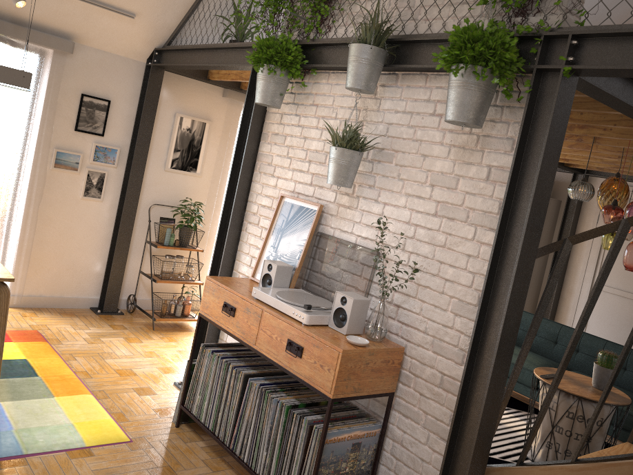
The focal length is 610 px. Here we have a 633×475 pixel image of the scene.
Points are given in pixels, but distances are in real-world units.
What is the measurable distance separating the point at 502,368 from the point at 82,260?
14.0ft

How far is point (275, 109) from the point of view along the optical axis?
4138 millimetres

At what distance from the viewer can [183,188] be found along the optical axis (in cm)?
617

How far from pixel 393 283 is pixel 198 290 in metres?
3.71

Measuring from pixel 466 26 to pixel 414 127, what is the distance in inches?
25.5

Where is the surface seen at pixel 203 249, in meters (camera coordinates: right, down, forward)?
(-1.11, 0.12, 6.06)

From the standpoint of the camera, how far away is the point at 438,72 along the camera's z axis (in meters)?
3.08

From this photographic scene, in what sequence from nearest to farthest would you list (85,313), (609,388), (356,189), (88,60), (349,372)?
1. (609,388)
2. (349,372)
3. (356,189)
4. (88,60)
5. (85,313)

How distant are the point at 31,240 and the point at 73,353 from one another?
1.23 m

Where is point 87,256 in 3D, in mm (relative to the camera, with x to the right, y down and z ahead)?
(-2135, 172, 5709)

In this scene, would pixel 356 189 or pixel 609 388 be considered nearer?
pixel 609 388

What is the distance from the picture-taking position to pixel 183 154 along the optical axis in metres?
6.06

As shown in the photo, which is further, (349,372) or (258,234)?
(258,234)

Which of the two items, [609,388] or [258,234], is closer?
[609,388]

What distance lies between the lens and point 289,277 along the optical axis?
3.58 m

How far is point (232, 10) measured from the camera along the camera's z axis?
17.4 ft

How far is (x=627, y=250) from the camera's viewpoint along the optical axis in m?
4.59

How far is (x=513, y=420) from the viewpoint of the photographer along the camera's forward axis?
5.30 m

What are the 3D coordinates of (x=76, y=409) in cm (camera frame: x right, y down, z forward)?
(-144, 103, 373)

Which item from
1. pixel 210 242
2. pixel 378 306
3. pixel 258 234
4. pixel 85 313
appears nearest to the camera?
pixel 378 306

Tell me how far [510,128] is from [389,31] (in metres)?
0.88

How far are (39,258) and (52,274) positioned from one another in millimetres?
191

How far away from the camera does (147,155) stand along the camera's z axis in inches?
223
